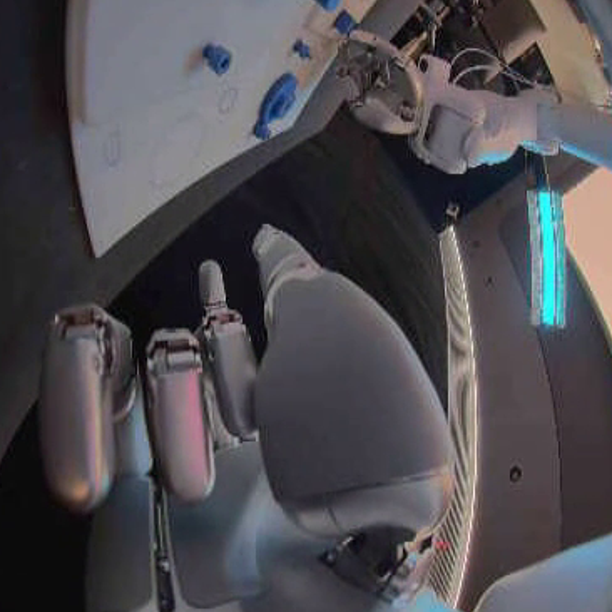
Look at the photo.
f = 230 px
[INFO] depth to the spot at column 168, row 72: 8.8 centimeters
[INFO] the spot at column 121, row 121 depth from viewpoint: 8.1 centimeters
[INFO] camera depth of the spot at column 281, row 84: 21.1 centimeters
[INFO] viewer distance to the spot at column 131, row 223: 15.6 centimeters
[INFO] direct distance the spot at column 131, row 223–the spot at column 109, row 107: 10.7 centimeters
[INFO] 3D distance between the spot at column 121, row 121 and the spot at column 218, row 89: 8.9 centimeters
[INFO] the spot at column 193, row 114 camera distance: 13.8 centimeters
